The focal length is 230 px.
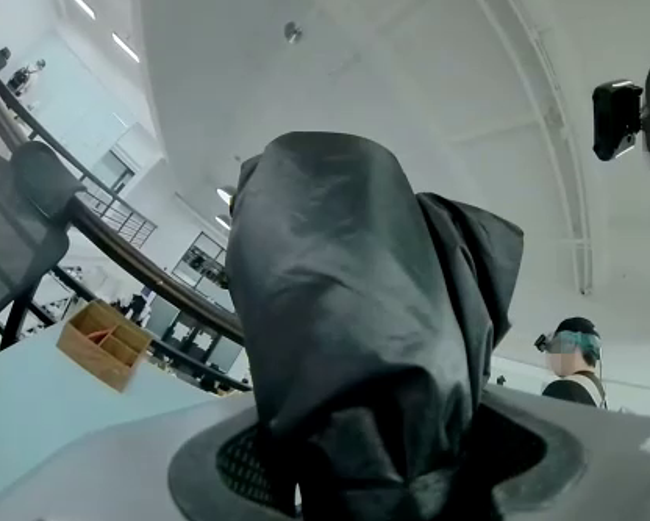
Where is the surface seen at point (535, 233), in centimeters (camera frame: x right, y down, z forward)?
(269.4, -38.8, 230.1)

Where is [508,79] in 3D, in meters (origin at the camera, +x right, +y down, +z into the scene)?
(1.419, -1.577, 1.312)

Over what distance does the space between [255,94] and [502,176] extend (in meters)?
3.648

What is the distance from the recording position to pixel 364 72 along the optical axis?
2.242 meters

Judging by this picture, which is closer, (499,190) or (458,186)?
(499,190)

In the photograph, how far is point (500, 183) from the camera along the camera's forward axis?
7.162ft

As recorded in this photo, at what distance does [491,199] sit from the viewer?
2448 mm

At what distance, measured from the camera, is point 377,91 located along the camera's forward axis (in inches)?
92.18

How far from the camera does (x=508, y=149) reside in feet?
5.958

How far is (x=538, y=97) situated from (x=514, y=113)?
0.310 metres

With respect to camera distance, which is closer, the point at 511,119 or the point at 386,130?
the point at 511,119

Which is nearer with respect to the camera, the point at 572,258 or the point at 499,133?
the point at 499,133

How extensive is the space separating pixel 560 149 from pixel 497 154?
2.211 feet

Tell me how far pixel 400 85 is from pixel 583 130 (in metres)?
1.828

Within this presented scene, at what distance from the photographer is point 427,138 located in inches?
95.75

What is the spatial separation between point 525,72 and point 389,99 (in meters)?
1.475

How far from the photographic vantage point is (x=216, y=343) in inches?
303.31

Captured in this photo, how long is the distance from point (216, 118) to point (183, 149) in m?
0.973

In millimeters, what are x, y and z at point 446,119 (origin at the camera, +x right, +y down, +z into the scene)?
(1206, -1533, 2086)

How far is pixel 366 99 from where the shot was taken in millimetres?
2524

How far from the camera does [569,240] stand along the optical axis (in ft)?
6.232
